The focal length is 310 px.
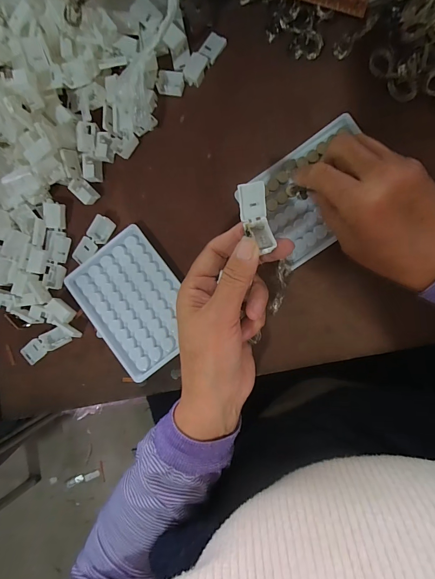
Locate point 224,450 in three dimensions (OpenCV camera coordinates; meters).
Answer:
(0.006, 0.131, 0.256)

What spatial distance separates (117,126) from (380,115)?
0.844 feet

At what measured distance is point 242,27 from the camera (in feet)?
1.045

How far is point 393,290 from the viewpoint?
0.945 ft

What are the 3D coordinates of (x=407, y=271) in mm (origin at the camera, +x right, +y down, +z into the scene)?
(147, -14, 244)

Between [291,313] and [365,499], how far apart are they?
0.153 meters

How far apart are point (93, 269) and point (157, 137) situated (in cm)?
15.2

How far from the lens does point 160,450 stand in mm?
249

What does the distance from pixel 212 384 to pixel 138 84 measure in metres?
0.272

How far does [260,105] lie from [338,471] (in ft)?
1.108

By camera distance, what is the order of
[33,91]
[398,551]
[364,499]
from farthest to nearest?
[33,91], [364,499], [398,551]

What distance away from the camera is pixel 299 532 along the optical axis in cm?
20.0

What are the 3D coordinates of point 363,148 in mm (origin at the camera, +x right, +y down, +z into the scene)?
(110, -107, 237)

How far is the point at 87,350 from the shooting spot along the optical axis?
0.330 meters

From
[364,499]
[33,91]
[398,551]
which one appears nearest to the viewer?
[398,551]

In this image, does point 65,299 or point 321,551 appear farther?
point 65,299

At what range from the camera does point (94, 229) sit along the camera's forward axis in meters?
0.324

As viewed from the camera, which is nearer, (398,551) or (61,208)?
(398,551)

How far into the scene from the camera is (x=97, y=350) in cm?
33.0

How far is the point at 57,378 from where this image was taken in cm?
33.0

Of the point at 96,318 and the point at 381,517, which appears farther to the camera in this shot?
the point at 96,318

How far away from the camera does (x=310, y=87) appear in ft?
1.022

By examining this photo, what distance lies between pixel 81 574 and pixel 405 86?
54.0 cm
